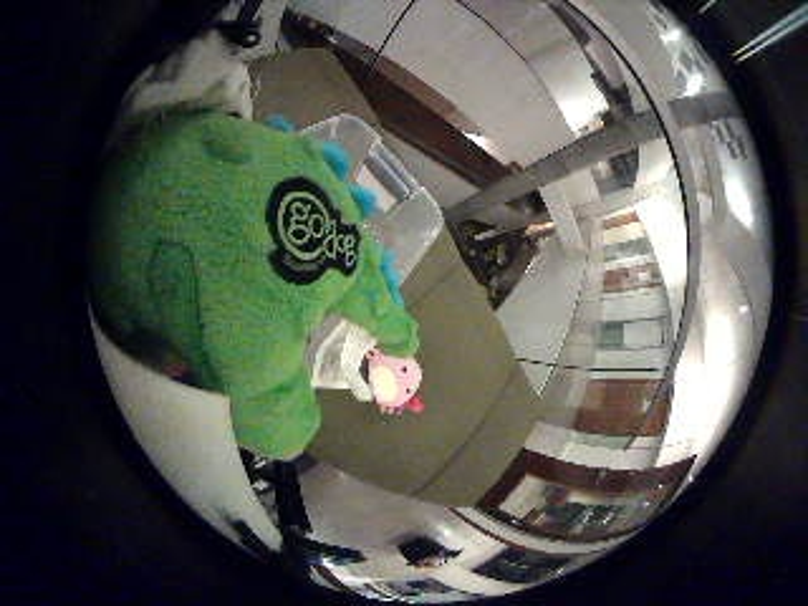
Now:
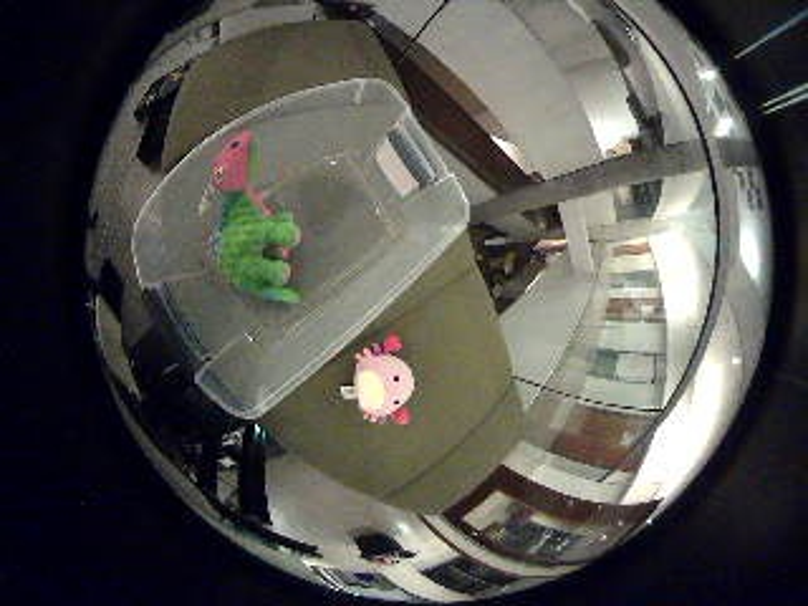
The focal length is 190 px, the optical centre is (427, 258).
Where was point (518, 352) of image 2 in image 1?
[519, 335]
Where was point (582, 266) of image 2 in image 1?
[572, 244]
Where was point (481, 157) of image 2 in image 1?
[458, 156]
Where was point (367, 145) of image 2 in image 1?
[347, 173]
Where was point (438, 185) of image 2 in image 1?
[413, 198]
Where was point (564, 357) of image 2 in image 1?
[568, 334]
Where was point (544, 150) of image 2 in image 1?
[518, 139]
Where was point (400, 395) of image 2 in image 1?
[410, 385]
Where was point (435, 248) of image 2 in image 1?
[417, 254]
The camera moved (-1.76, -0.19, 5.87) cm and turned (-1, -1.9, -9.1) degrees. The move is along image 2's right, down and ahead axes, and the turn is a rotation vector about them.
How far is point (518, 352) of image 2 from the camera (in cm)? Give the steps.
Match in image 1: (519, 335)
Lens distortion: too large to triangulate
Depth by eye ≈ 266.9 cm
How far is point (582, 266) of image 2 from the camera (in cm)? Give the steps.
Match in image 1: (572, 244)
Lens distortion: too large to triangulate
Depth by eye ≈ 407.1 cm
